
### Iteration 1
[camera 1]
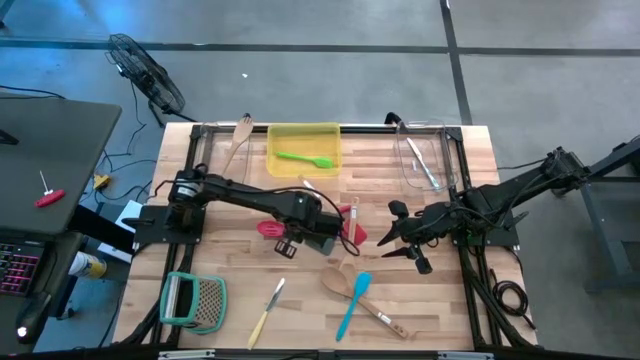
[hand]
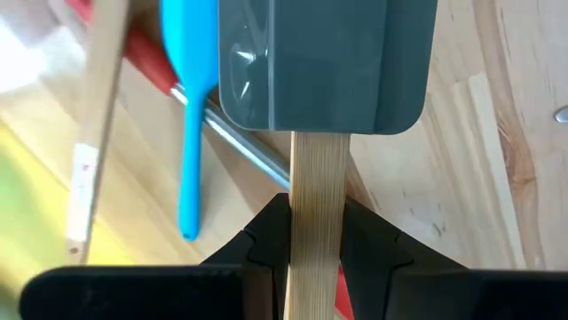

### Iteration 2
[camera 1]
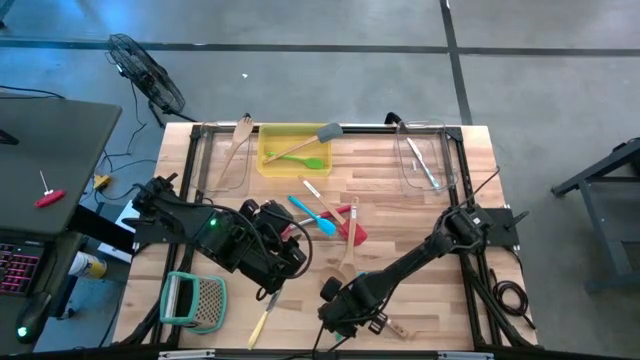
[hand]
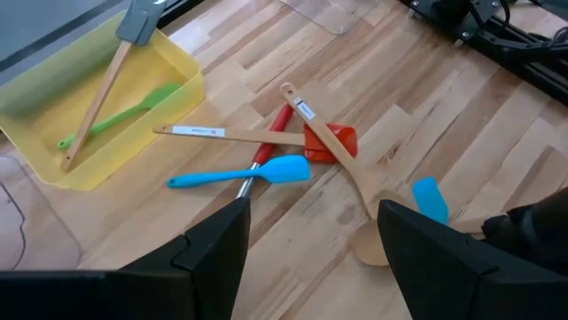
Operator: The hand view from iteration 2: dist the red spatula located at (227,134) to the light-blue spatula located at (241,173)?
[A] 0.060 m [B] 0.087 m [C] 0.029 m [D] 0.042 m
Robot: [A]
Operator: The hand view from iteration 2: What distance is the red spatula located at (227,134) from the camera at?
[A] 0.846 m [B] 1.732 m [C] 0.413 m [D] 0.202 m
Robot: [C]
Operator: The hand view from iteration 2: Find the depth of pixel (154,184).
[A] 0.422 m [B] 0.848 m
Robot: [A]
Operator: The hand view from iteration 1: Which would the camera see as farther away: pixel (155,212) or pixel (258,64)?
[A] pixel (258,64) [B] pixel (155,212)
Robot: [B]
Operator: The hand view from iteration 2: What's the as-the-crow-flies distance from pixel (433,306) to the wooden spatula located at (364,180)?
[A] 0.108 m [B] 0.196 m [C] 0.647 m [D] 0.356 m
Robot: [D]
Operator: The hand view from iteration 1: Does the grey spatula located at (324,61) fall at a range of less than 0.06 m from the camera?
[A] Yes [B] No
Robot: [B]
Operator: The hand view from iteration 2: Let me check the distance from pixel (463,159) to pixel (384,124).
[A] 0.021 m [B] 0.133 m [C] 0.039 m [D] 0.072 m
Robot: [B]
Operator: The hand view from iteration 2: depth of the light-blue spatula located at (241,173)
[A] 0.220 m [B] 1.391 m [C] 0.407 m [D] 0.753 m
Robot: [C]
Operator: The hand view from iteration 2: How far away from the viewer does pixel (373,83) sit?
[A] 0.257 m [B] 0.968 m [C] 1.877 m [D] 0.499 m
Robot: [D]
